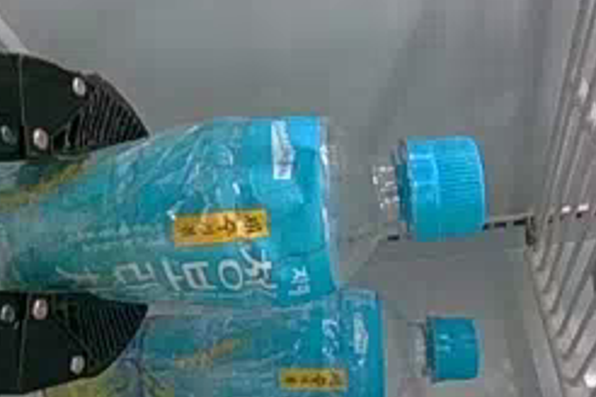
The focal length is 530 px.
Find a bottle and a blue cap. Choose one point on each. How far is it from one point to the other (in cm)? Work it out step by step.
Bottle: pixel (233, 211), depth ≈ 11.6 cm
Blue cap: pixel (442, 175), depth ≈ 12.6 cm
Offset in the image plane ≈ 4.9 cm
Depth offset = 12.6 - 11.6 = 1.0 cm
Distance = √(offset in the image plane² + depth offset²) = √(4.9² + 1.0²) = 5.0 cm
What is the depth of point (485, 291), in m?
0.42
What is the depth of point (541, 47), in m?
0.28
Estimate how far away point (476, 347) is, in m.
0.24
